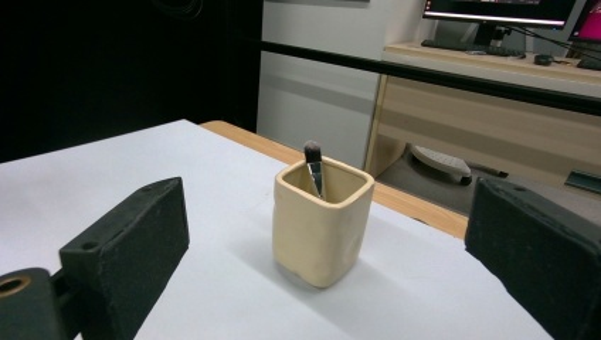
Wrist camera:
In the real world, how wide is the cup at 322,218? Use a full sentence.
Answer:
A gripper closing on the cup at 322,218 needs an opening of about 0.092m.
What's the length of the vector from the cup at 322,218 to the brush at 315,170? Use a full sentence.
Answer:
The brush at 315,170 lies at a distance from the cup at 322,218 of about 0.075m.
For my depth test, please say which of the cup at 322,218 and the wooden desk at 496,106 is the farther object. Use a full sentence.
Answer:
Seen from the camera, of the cup at 322,218 and the wooden desk at 496,106 the further one is the wooden desk.
